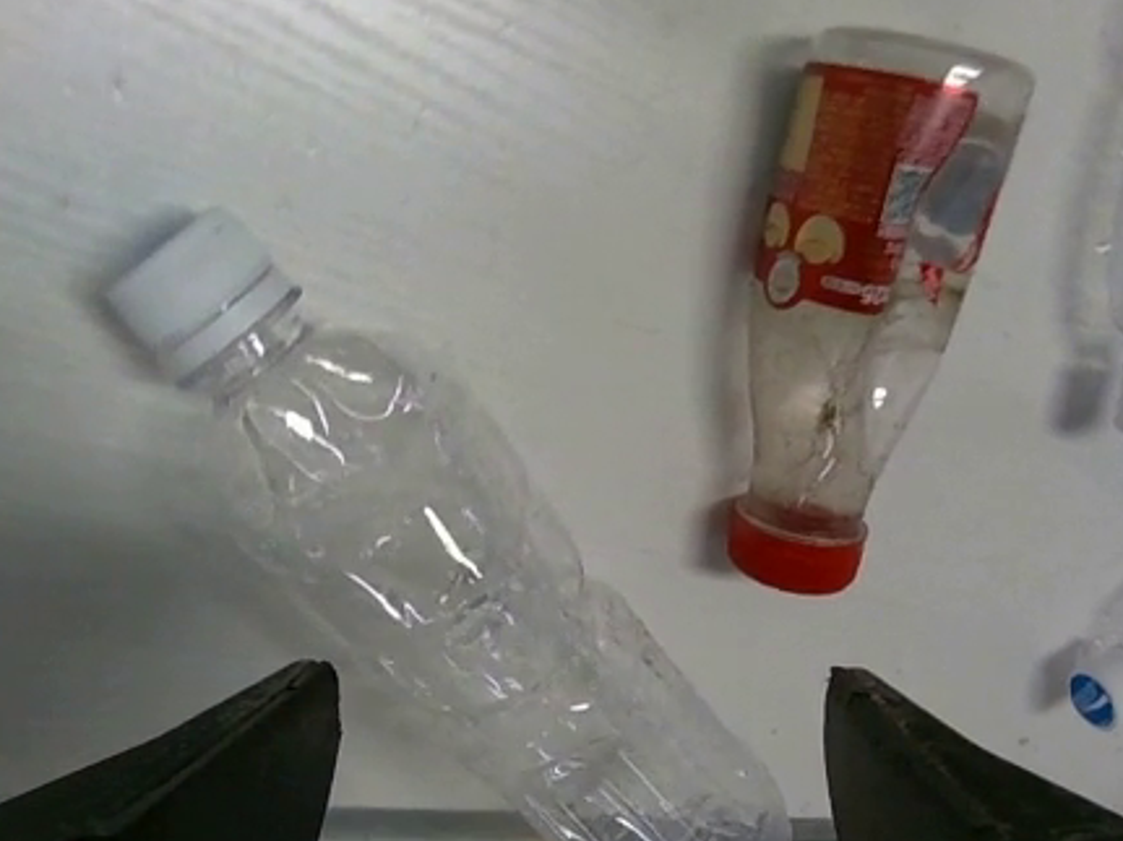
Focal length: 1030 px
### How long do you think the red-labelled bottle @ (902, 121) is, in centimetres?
14.4 cm.

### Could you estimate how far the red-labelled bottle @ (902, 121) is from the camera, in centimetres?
23.5 cm.

